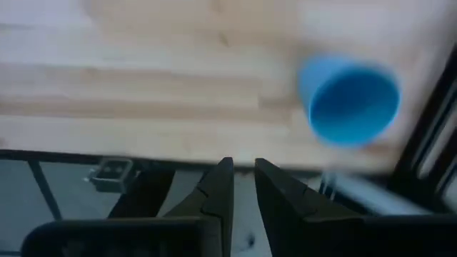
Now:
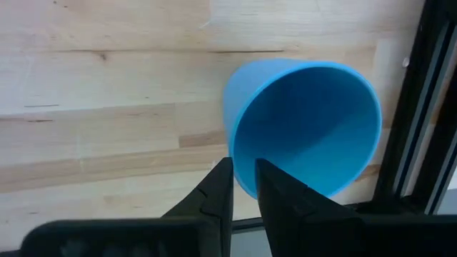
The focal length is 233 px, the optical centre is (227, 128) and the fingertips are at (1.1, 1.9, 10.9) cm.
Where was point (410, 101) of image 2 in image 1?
[440, 97]
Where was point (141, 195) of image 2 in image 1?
[225, 135]
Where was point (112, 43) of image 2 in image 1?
[235, 32]
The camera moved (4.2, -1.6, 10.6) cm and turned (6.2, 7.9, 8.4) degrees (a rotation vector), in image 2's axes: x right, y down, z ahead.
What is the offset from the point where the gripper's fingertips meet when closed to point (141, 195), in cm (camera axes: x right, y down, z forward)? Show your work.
In image 1: (225, 135)
Lens distortion: small
Corrected for the turn = (225, 135) rotated by (-6.2, -7.9, -8.4) degrees = (195, 163)
Disparity in x = 195 - 141 = 54 px
Pixels from centre = 195 - 227 = -32 px
Depth = (focal length * move right - pixels from centre * move ahead) / disparity = (233 * 4.2 - (-32) * 10.6) / 54 = (978.6 - (-339.2)) / 54 = 1317.8 / 54 = 24.4 cm
Right of the camera = (x - centre x) * depth / focal length = (141 - 227) * 24.4 / 233 = -9.0 cm
Down from the camera = (y - centre y) * depth / focal length = (195 - 128) * 24.4 / 233 = 7.0 cm
From the fingertips = (right, down, depth) - fingertips = (-9.0, 7.0, 24.4) - (1.1, 1.9, 10.9) = (-10.1, 5.1, 13.5) cm
If I closed now, would that point be between the fingertips? no
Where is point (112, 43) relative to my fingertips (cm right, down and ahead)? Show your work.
In image 1: (235, 32)
Lens distortion: small
Corrected for the turn = (235, 32) rotated by (-6.2, -7.9, -8.4) degrees = (191, 62)
Disparity in x = 191 - 112 = 79 px
Pixels from centre = 191 - 227 = -36 px
Depth = (focal length * move right - pixels from centre * move ahead) / disparity = (233 * 4.2 - (-36) * 10.6) / 79 = (978.6 - (-381.6)) / 79 = 1360.2 / 79 = 17.2 cm
Right of the camera = (x - centre x) * depth / focal length = (112 - 227) * 17.2 / 233 = -8.5 cm
Down from the camera = (y - centre y) * depth / focal length = (43 - 128) * 17.2 / 233 = -6.3 cm
From the fingertips = (right, down, depth) - fingertips = (-8.5, -6.3, 17.2) - (1.1, 1.9, 10.9) = (-9.6, -8.2, 6.3) cm
If I closed now, would that point be between the fingertips? no
